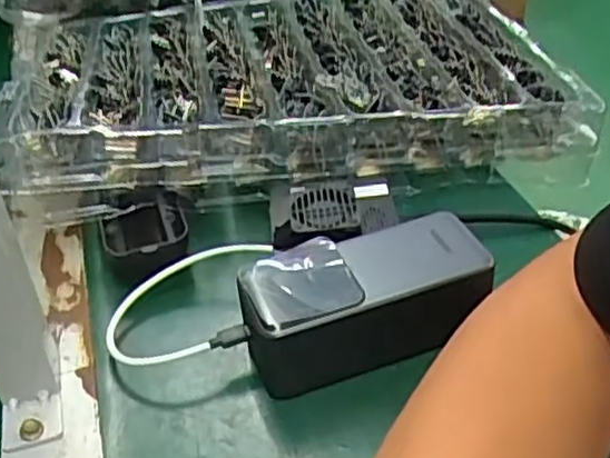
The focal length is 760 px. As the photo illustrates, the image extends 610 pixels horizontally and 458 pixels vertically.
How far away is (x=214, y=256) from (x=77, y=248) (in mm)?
103

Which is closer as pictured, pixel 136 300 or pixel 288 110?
pixel 136 300

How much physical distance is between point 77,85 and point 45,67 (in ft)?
0.189

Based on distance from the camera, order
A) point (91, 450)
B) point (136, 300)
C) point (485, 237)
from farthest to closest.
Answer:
point (485, 237) > point (136, 300) > point (91, 450)

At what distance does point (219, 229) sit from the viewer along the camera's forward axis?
1.647 feet

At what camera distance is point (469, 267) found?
39.3cm

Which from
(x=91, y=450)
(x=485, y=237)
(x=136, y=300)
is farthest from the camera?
(x=485, y=237)

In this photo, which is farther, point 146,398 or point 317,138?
point 317,138

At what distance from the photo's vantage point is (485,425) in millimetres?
294

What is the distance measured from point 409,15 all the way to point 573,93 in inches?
7.48

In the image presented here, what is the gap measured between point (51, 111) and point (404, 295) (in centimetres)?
27.2

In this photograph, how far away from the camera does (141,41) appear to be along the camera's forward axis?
2.034 feet

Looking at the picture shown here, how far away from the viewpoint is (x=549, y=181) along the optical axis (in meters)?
0.529

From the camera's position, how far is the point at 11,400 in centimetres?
39.5

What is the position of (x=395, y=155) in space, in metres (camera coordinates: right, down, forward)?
(0.060, -0.049, 0.504)

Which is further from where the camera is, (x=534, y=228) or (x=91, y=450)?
(x=534, y=228)

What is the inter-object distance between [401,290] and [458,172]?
0.532 feet

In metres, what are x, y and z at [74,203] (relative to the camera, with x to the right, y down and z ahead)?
(-0.145, -0.016, 0.472)

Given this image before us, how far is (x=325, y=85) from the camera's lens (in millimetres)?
534

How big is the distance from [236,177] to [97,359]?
0.463ft

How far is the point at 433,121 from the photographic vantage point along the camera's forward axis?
51.5cm

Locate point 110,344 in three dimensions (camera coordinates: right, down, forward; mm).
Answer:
(-108, 64, 419)

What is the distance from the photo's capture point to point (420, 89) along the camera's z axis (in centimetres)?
54.1
